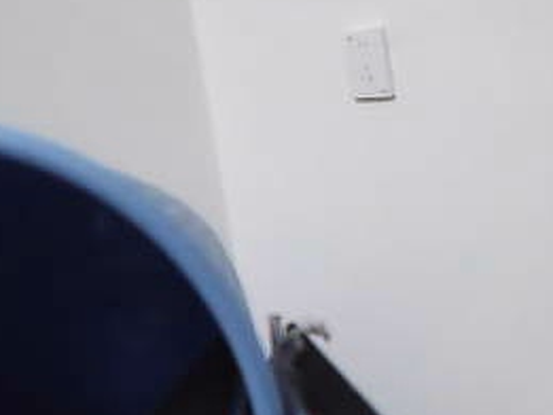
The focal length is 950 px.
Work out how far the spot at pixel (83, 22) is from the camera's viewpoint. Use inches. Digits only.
46.8

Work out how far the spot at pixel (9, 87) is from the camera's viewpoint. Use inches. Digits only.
45.4

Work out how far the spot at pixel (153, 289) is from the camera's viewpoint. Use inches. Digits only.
7.7

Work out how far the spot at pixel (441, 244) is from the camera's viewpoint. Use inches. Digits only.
41.9

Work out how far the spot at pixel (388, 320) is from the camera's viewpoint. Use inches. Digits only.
46.2

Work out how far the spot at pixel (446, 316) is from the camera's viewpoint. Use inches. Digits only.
43.2

